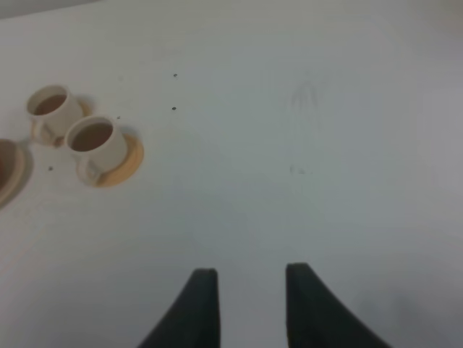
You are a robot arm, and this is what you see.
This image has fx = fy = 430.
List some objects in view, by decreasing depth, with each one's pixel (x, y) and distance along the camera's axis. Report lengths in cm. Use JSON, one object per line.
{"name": "round wooden coaster", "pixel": [87, 110], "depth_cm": 55.9}
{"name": "white mug", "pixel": [53, 125], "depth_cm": 50.5}
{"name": "round wooden coaster", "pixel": [133, 160], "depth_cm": 48.8}
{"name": "white mug", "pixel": [96, 154], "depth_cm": 44.6}

